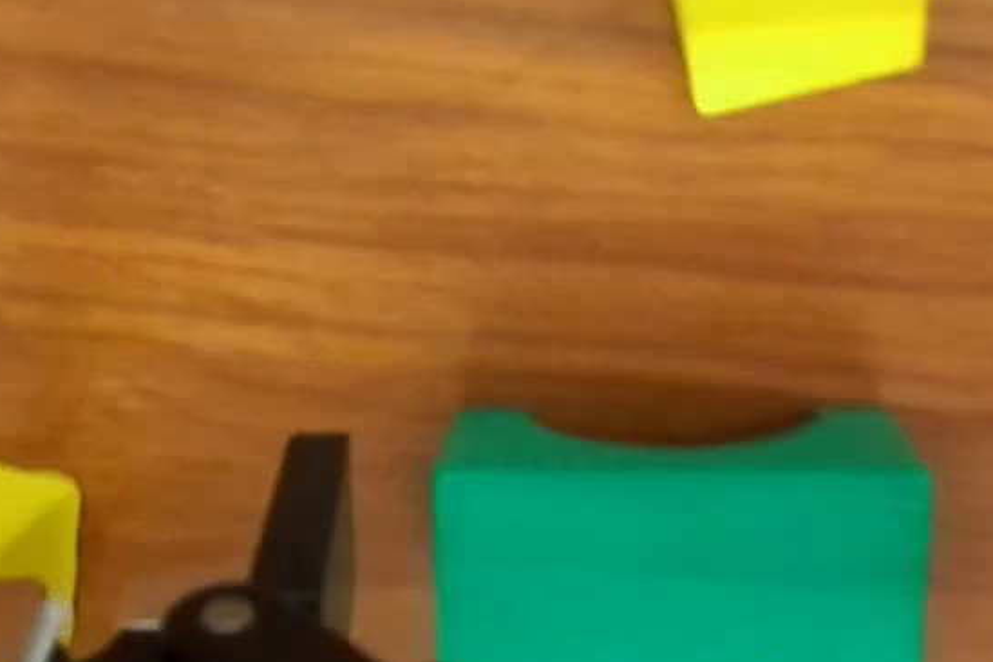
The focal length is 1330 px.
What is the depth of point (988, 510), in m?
0.19
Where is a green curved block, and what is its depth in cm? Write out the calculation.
Location: (650, 567)
Endpoints: (435, 552), (928, 552)
Apparent size = 928 - 435 = 493 px
Real size ~ 5.8 cm
Depth = focal length * real size / apparent size = 1330 * 5.8 / 493 = 15.6 cm
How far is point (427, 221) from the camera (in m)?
0.18
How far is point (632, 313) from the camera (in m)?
0.18
